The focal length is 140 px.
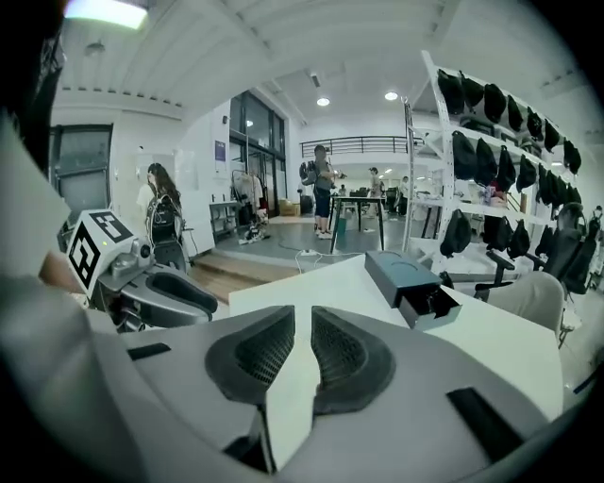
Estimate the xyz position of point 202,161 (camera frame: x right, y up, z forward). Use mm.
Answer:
(-2033, 1534, 2315)

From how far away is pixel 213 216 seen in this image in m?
2.683

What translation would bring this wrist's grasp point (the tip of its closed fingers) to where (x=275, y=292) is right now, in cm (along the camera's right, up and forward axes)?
(-8.3, -11.8, 31.9)

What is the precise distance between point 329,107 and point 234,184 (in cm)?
494.7

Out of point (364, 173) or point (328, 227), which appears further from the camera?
point (364, 173)

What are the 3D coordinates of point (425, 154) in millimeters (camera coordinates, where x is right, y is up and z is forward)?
(1025, 710, 887)

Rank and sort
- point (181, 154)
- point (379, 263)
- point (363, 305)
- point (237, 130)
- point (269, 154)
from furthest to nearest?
1. point (269, 154)
2. point (237, 130)
3. point (181, 154)
4. point (379, 263)
5. point (363, 305)

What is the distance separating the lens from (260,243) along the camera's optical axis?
249.3 centimetres

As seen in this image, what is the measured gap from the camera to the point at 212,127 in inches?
92.25

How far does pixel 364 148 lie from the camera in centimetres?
496.8

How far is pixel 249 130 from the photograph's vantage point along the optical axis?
3.709 meters

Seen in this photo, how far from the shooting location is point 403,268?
37.7 cm

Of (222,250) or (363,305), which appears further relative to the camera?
(222,250)

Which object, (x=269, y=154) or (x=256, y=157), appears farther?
(x=269, y=154)

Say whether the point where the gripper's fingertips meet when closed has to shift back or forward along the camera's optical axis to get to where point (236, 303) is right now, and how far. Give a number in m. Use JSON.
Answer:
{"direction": "forward", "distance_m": 0.268}

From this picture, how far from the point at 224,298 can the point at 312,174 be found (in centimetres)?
213.6

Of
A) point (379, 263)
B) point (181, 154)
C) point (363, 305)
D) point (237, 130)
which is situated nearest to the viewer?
point (363, 305)

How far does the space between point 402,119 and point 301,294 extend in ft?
23.755

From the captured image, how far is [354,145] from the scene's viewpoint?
16.488ft

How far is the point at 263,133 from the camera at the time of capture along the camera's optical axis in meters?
4.319

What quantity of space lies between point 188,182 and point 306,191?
397.5 centimetres

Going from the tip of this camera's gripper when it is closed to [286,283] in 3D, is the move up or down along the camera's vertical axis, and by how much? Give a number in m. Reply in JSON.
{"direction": "down", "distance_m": 0.103}

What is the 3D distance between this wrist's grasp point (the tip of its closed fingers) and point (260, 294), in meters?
0.355

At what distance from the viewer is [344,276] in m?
0.495

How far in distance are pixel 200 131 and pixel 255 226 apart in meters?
2.428

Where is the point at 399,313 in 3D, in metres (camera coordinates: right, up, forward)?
(0.240, -0.190, 0.295)

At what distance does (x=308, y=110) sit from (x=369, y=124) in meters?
2.547
